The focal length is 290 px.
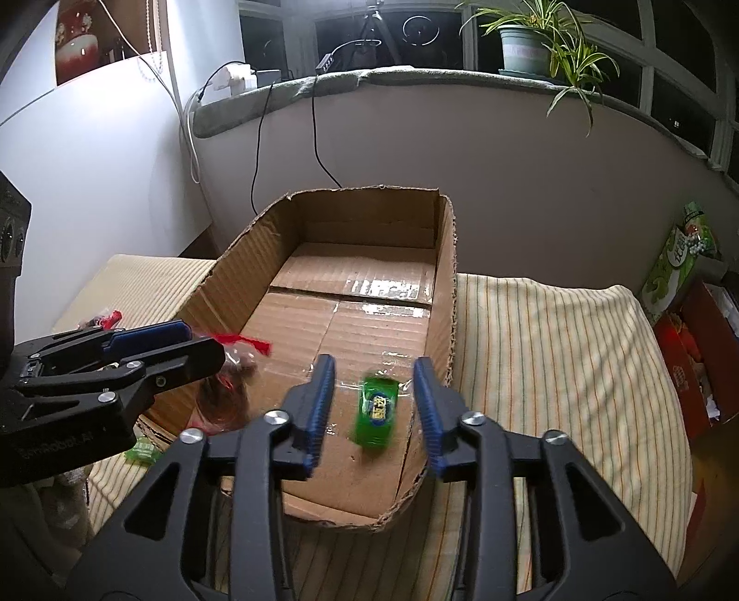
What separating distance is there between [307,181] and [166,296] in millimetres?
370

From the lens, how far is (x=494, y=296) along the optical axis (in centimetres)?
23.1

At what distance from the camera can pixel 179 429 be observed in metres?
0.152

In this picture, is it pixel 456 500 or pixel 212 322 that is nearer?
pixel 456 500

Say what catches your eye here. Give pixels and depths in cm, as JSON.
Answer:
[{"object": "green candy", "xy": [376, 412], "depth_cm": 15.3}]

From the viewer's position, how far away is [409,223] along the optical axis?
0.894 feet

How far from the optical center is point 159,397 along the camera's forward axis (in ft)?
0.459

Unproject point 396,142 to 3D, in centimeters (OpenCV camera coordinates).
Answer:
(4.5, -26.7, 45.8)

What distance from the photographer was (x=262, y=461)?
0.058 m

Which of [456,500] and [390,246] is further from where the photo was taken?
[390,246]

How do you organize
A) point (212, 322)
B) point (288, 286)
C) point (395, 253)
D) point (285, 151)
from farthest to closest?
1. point (285, 151)
2. point (395, 253)
3. point (288, 286)
4. point (212, 322)

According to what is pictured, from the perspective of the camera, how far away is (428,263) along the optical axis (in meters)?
0.262

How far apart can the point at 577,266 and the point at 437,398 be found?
63.0cm

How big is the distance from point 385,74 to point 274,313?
0.421 m

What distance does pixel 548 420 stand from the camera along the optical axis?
14.7 cm

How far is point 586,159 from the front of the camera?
1.214 feet

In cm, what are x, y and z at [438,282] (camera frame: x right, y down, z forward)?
(5.2, -0.7, 21.8)

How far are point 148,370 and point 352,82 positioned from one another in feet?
1.646
